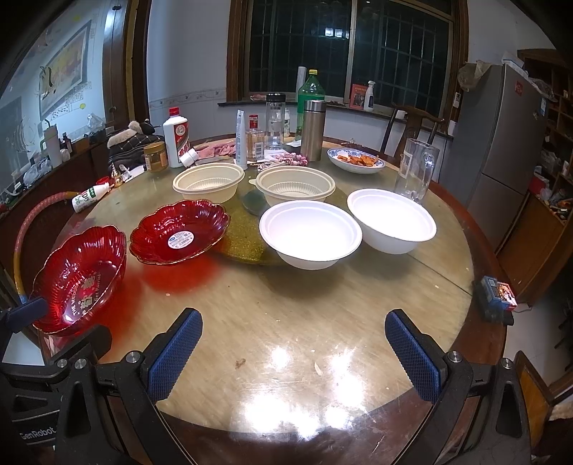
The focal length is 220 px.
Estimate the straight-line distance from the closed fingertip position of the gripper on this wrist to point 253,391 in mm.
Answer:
139

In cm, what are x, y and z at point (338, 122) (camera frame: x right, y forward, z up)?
(36.4, 151.4, 96.8)

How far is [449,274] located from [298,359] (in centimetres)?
31.8

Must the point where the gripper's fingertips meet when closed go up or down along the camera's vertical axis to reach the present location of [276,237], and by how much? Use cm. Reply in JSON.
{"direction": "up", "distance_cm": 4.7}

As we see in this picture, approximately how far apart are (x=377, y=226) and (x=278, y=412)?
0.328 m

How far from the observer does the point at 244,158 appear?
528mm

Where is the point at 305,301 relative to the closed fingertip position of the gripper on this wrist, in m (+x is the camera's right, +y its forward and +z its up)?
(0.017, 0.159, -0.038)

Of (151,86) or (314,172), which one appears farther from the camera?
(151,86)

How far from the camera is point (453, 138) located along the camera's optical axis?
129.4 centimetres

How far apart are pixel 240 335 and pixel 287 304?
0.075m

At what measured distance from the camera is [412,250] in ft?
1.246

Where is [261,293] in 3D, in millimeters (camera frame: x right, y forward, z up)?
(-41, 294, -65)

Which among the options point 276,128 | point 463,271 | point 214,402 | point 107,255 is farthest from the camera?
point 276,128

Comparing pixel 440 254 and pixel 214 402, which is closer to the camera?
pixel 214 402

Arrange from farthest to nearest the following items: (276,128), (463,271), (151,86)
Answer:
(151,86)
(276,128)
(463,271)

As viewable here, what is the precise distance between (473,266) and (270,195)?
0.445 metres

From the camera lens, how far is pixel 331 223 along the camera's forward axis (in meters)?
0.319

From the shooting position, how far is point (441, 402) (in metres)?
0.043

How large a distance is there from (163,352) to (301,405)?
0.178 meters

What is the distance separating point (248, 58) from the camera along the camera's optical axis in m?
1.290

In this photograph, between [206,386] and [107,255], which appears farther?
[107,255]

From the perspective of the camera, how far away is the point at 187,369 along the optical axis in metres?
0.200

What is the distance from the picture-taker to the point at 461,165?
3.967 ft

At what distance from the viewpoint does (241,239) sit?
1.128 feet

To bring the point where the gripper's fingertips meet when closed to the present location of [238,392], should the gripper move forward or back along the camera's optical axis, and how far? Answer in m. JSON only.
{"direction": "forward", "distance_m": 0.060}

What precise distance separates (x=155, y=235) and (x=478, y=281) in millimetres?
607

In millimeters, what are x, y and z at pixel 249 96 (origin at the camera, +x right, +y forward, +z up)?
(-360, 1504, 1246)
